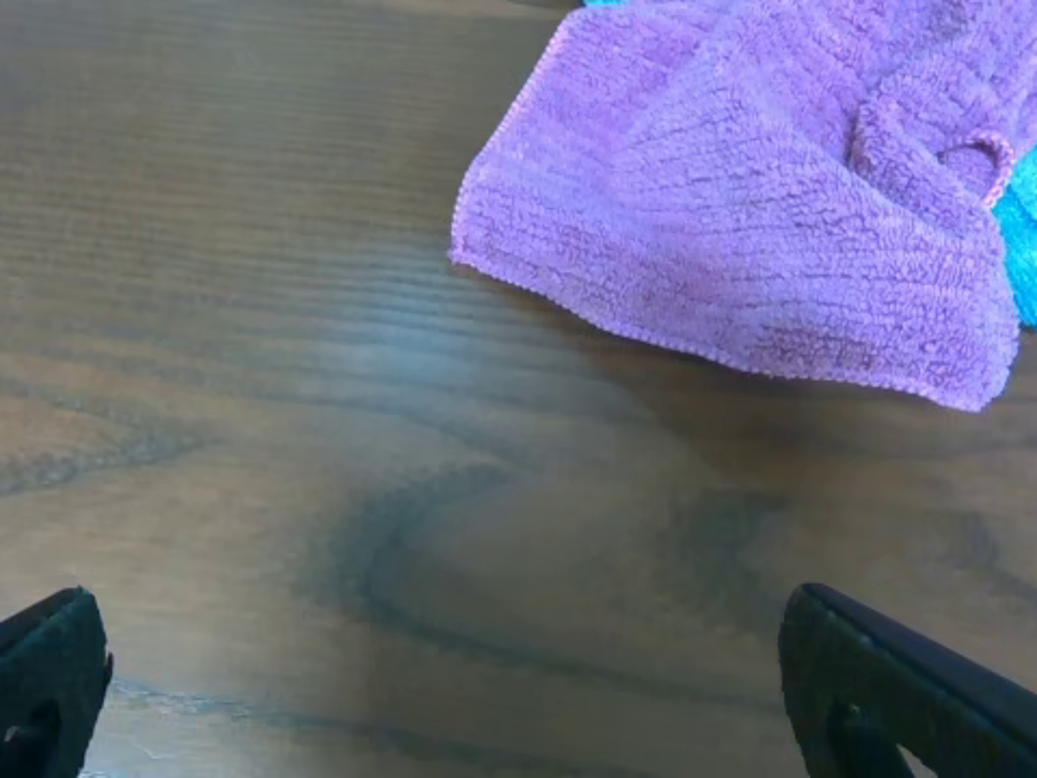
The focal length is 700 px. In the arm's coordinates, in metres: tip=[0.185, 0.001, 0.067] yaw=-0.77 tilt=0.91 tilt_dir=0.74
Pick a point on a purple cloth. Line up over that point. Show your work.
Purple cloth: at (733, 184)
Going straight down, the gripper lands at: (409, 687)
Offset right in the image ≈ 0.082 m
Offset up in the image ≈ 0.122 m
Image right, in the arm's axes = (cos(yaw), sin(yaw)) = (cos(-0.77), sin(-0.77)) = (0.718, -0.696)
Image up, in the arm's axes = (-sin(yaw), cos(yaw)) = (0.696, 0.718)
Move = offset right × image right + offset up × image up = 0.082 × (0.718, -0.696) + 0.122 × (0.696, 0.718) = (0.144, 0.031) m
Goal = tip + move = (0.185, 0.001) + (0.144, 0.031) = (0.329, 0.032) m
Distance to move = √(0.144² + 0.031²) = 0.147 m
Lined up to begin with (within 0.02 m)? 0.147 ≥ 0.02, so no
